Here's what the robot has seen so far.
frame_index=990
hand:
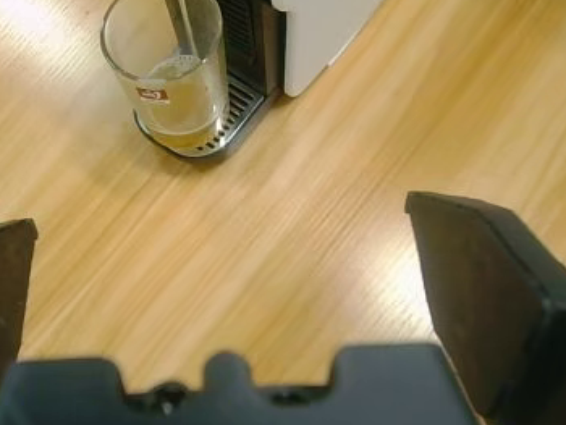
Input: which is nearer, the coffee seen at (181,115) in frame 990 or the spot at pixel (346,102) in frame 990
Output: the coffee seen at (181,115) in frame 990
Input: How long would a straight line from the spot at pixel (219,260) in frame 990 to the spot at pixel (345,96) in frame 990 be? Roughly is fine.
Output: 16 centimeters
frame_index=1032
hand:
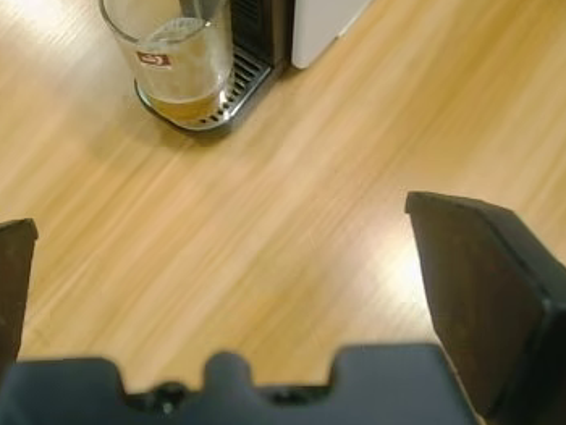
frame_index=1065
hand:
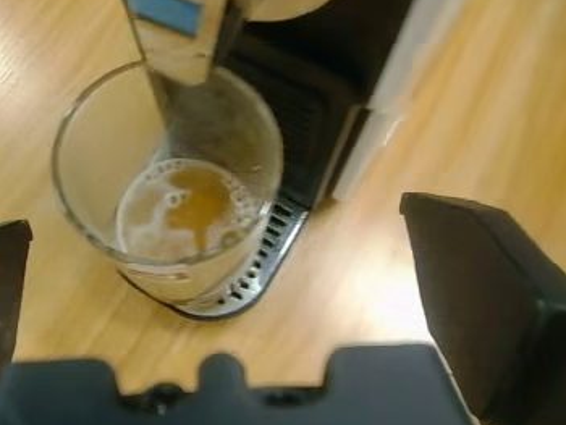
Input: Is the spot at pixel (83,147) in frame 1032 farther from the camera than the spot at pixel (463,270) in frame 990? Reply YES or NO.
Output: YES
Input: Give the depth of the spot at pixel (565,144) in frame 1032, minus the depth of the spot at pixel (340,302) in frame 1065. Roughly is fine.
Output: 12 centimeters
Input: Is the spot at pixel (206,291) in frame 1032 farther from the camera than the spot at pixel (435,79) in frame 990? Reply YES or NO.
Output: NO
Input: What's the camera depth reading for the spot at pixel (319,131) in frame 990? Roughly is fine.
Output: 38 centimeters
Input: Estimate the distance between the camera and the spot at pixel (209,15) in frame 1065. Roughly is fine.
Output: 10 centimeters
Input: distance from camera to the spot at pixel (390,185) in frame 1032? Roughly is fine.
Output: 35 centimeters
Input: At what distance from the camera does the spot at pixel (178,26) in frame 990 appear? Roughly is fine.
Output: 33 centimeters
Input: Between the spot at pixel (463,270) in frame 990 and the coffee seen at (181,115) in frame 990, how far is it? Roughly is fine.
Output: 24 centimeters
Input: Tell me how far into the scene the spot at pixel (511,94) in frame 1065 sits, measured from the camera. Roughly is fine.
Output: 30 centimeters
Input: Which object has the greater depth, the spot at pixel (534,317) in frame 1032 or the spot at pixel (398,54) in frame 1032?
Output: the spot at pixel (398,54) in frame 1032
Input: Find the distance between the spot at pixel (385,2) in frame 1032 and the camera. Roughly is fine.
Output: 40 centimeters
